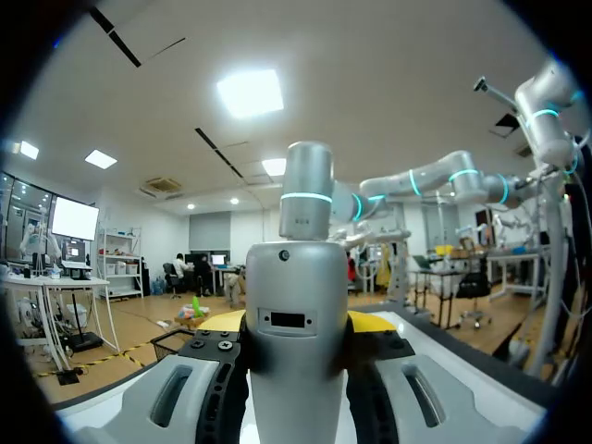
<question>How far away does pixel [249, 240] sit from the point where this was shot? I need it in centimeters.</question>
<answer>516.7 centimeters</answer>
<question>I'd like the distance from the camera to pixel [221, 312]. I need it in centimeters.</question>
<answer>315.3 centimeters</answer>
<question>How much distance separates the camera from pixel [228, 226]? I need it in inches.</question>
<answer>205.9 inches</answer>
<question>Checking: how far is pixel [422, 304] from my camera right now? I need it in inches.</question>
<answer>95.2 inches</answer>
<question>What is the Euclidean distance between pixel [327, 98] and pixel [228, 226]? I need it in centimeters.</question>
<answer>433.7 centimeters</answer>
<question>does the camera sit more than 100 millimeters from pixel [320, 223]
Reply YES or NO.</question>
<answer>YES</answer>
